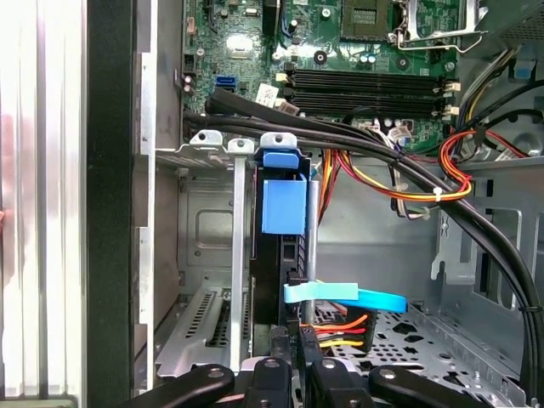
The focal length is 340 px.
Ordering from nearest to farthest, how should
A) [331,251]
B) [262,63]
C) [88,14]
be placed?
[88,14] → [262,63] → [331,251]

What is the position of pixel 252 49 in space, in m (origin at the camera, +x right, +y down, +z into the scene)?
(-0.017, -0.139, 0.294)

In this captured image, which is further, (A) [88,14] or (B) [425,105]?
(B) [425,105]

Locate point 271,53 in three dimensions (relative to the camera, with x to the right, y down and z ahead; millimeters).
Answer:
(-1, -136, 295)

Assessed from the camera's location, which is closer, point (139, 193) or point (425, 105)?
point (139, 193)

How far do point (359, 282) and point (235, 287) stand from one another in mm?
194

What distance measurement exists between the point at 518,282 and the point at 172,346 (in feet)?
0.689

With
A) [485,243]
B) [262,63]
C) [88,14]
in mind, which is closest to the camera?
[88,14]

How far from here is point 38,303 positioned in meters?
0.317

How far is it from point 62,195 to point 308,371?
0.963ft

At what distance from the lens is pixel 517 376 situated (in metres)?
0.210

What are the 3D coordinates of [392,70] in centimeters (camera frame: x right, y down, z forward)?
(10.8, -12.4, 30.1)

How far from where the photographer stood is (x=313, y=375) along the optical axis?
10.9 cm

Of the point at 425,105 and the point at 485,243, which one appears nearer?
the point at 485,243

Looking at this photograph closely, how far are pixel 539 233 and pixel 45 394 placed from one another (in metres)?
0.436

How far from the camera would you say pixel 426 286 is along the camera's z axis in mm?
331

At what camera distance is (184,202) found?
0.314m

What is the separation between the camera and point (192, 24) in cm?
28.6

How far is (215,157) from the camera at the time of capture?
206 mm

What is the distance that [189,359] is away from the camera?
7.21 inches

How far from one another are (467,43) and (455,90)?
0.043 m

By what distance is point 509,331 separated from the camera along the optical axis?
0.234 m

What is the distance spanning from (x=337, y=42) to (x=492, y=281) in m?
0.264
